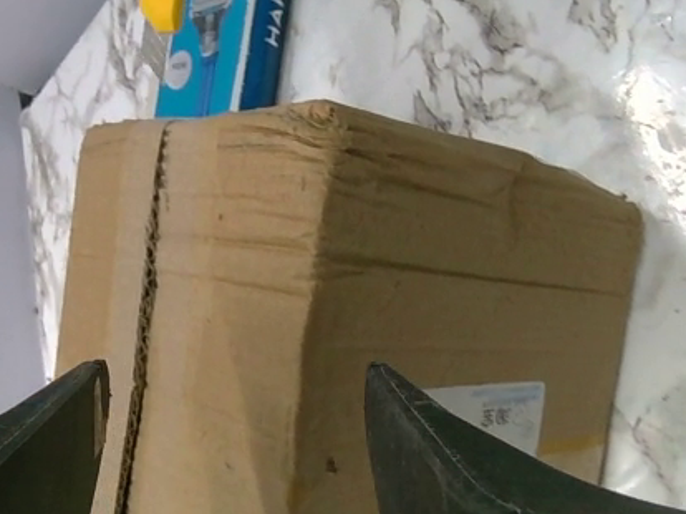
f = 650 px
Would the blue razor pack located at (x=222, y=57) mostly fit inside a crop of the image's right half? no
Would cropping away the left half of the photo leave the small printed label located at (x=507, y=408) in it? yes
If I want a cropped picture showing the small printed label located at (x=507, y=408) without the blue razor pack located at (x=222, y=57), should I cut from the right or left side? left
